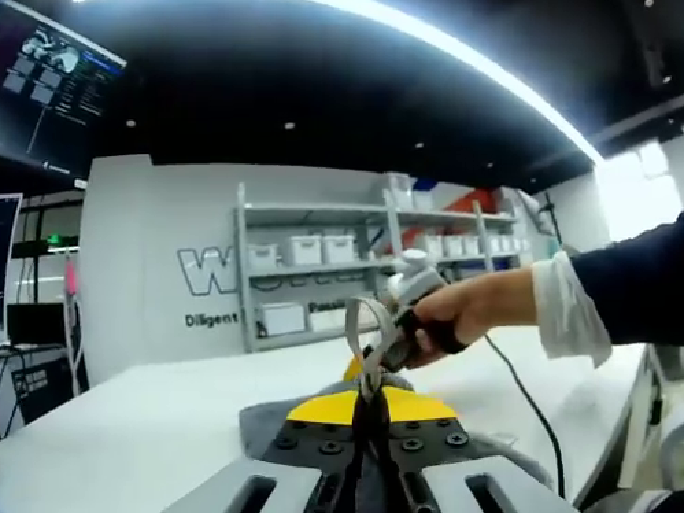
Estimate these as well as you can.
Q: Give me the depth of the spot at (x=374, y=210).
A: 2.89 m
Q: What distance separates the spot at (x=528, y=349) from the camera?
A: 0.47 m
Q: What's the depth to the spot at (x=287, y=310)?
A: 2.55 m
Q: Check if the spot at (x=494, y=54) is closer to camera than the spot at (x=551, y=305).
A: No
Q: What's the distance from my viewpoint to the spot at (x=213, y=314)?
A: 2.59 m
